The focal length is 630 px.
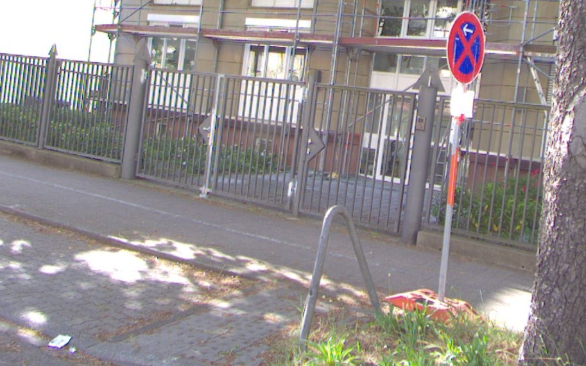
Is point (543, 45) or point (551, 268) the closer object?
point (551, 268)

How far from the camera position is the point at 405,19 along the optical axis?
15.3m

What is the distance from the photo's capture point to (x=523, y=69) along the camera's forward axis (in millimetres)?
13185

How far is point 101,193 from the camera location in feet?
32.1

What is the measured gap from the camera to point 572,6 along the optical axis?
3.23 meters

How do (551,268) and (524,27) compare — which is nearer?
(551,268)

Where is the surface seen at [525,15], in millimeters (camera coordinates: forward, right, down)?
(13166, 5045, -3468)

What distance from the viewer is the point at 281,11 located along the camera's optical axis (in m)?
16.6

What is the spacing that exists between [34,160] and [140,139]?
2683 mm

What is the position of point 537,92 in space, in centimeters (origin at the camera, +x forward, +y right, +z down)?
(1310, 523, -186)

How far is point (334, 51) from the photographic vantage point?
15.8 meters

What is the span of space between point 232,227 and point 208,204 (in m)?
1.83

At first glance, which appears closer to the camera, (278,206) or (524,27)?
(278,206)

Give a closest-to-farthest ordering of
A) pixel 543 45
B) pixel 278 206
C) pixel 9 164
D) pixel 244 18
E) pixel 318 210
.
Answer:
pixel 278 206 < pixel 318 210 < pixel 9 164 < pixel 543 45 < pixel 244 18

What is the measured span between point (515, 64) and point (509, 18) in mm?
1022

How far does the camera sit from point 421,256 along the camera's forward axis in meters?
7.78

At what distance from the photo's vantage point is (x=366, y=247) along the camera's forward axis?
7.97 meters

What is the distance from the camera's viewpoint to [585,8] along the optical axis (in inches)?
124

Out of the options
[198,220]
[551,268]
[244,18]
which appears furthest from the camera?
[244,18]

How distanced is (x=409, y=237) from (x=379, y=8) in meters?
8.78

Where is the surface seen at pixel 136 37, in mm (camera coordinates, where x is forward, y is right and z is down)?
(18961, -4624, -4174)

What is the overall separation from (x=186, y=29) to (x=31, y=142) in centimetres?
475

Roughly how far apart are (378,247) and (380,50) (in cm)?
757
